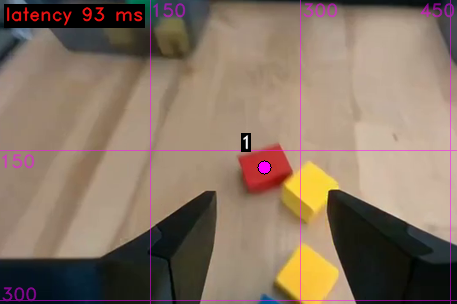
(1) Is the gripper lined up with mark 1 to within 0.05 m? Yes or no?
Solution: Yes.
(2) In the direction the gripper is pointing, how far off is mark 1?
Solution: Around 0.109 m.
